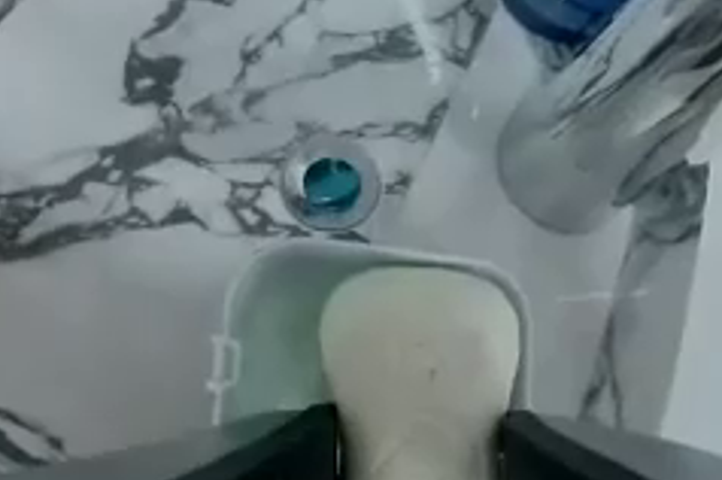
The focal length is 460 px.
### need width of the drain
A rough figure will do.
58 millimeters

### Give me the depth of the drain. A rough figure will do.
276 millimeters

